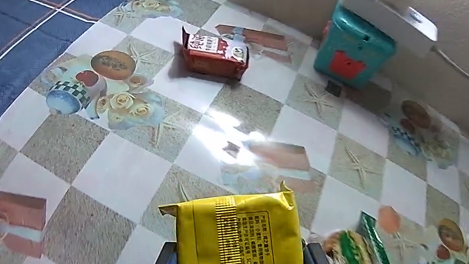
> Suppose both were swapped for identical balls at the same spots. Which ball would appear tinier, the orange-yellow packet @ (239, 247) or the red pack?
the red pack
> If a bug swapped left and right in a detector, which object would it wrongly call the left one, the orange-yellow packet @ (239, 247) or the green snack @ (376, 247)?
the green snack
> Assuming they are the same real size, which would fill more of this camera's frame, the red pack or the orange-yellow packet @ (239, 247)?
the orange-yellow packet
> If my eyes are on the red pack and I'm where the camera is, should I glance right or left to spot the green snack?
right
